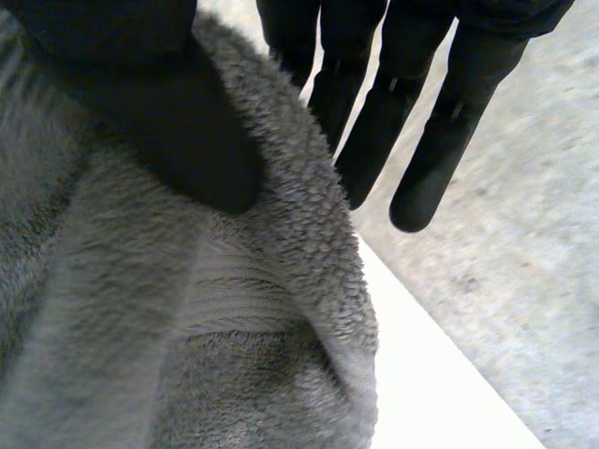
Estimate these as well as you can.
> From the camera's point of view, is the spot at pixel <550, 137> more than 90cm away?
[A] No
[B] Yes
A
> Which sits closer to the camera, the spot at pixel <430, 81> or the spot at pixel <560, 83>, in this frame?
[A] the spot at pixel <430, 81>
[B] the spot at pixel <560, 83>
B
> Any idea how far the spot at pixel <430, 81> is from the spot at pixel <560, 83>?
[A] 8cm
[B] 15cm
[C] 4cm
B
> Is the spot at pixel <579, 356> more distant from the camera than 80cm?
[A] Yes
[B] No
B
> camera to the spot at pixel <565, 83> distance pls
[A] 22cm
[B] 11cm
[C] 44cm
C
